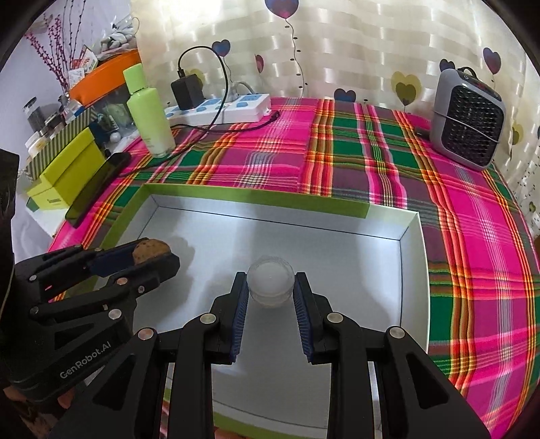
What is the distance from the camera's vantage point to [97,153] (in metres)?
0.316

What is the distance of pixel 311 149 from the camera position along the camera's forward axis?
232 millimetres

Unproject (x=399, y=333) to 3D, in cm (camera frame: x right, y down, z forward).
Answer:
(5.2, 4.2, 6.2)

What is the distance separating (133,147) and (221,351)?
0.438 meters

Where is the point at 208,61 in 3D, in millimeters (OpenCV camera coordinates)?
(-140, -387, 361)

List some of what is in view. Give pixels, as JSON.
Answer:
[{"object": "small clear jar", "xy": [270, 283]}]

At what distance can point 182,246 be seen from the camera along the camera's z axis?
16.8 cm

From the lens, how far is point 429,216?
153 mm

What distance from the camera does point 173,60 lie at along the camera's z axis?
351 millimetres

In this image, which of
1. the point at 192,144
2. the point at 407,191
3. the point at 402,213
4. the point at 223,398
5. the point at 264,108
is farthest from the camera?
the point at 264,108

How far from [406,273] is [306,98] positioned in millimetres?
361

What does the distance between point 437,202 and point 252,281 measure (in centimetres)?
19.7

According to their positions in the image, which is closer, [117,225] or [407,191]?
[117,225]

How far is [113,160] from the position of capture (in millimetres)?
288

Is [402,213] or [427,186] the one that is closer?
[402,213]

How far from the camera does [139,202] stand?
0.176 metres

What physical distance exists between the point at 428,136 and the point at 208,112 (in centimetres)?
36.4

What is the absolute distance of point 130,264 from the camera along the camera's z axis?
132 millimetres
